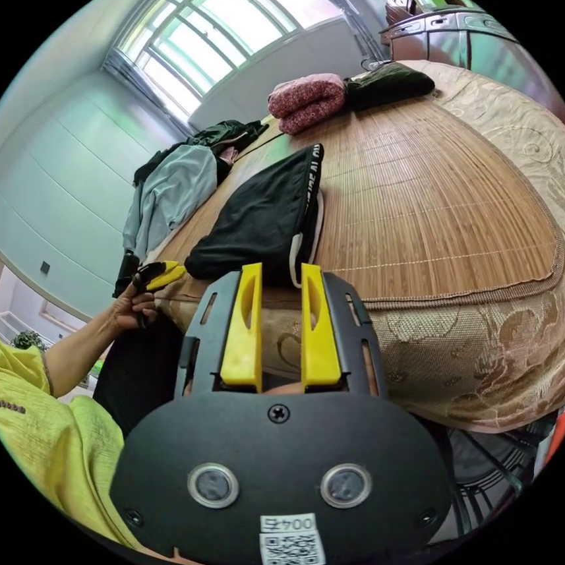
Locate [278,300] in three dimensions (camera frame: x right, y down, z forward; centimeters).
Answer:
(-0.5, 2.3, 22.9)

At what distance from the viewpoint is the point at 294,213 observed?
0.240 metres

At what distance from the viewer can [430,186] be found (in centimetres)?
17.7

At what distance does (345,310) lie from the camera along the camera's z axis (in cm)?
8.5

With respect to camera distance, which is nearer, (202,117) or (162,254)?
(162,254)

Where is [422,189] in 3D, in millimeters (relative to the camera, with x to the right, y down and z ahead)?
(186, -119, 182)

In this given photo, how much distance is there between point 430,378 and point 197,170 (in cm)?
101.0

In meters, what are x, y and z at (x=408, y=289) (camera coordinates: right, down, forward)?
(0.117, 0.008, 0.149)

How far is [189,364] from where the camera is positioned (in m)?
0.065

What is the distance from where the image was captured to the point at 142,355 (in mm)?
334

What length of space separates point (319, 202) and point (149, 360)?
1.553ft

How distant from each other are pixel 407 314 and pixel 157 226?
3.317 ft

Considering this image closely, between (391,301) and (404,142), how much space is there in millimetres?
325

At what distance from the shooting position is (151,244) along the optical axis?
786 mm

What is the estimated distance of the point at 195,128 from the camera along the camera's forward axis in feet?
6.284

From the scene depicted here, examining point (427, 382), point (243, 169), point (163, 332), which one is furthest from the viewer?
point (243, 169)

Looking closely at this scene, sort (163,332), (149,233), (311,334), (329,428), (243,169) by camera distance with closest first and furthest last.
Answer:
(329,428), (311,334), (163,332), (243,169), (149,233)

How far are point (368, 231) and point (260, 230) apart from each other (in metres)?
0.149

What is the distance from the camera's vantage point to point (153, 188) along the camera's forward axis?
2.426 feet

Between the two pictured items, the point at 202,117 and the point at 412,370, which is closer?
the point at 412,370

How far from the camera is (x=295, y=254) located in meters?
0.209

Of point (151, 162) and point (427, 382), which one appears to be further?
point (151, 162)

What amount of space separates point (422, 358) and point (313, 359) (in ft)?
0.437
